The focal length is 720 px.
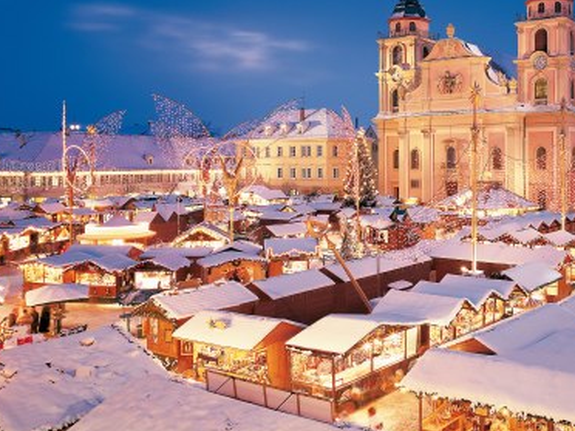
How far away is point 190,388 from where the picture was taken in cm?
1209

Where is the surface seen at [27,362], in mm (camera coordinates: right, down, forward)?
(-4850, 2750, 14120)

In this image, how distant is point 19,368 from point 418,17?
67119 millimetres

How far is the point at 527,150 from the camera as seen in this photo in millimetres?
63499

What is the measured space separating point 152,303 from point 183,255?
12.2 metres

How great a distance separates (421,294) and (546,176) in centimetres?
4492

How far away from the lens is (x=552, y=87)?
62.3 metres

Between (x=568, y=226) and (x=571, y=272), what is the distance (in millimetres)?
11252

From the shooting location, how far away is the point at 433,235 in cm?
4360

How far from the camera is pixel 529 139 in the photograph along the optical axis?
6358 centimetres

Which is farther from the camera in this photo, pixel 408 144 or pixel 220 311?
pixel 408 144

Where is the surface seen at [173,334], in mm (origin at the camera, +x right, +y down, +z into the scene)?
(-2965, 3139, 19434)

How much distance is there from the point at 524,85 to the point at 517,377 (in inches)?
2193

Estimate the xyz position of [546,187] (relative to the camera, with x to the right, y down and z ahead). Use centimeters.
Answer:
(2261, -242, 6055)

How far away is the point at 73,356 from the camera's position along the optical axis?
14651 millimetres

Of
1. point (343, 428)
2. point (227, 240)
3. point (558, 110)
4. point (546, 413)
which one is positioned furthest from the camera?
point (558, 110)

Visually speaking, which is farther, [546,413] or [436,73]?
[436,73]

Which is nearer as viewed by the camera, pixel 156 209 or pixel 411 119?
pixel 156 209

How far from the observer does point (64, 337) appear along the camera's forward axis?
51.5 feet

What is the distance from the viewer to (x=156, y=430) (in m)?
11.1

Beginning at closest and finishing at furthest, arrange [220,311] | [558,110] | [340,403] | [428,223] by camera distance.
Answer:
[340,403]
[220,311]
[428,223]
[558,110]

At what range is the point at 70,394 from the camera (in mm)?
13295

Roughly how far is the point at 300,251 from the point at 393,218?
1552cm
